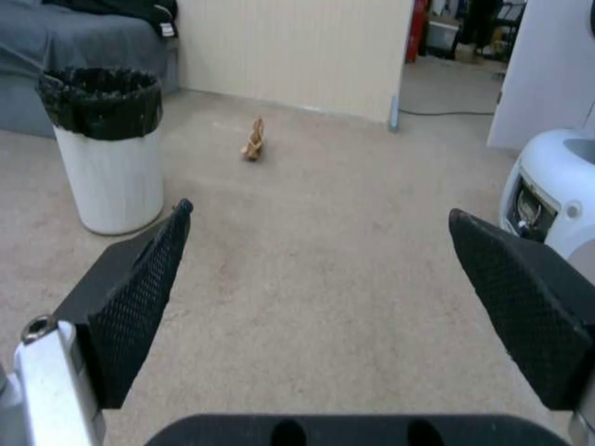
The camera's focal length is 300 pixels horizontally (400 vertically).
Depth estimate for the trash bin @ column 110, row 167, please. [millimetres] 644 millimetres.
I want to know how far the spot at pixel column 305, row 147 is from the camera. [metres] 1.231 metres.
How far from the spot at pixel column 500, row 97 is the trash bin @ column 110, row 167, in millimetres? 1565 millimetres.
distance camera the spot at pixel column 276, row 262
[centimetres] 68.8 centimetres.
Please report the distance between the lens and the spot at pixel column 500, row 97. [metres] 1.384 metres.
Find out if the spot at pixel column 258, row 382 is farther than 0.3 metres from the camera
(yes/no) Yes.
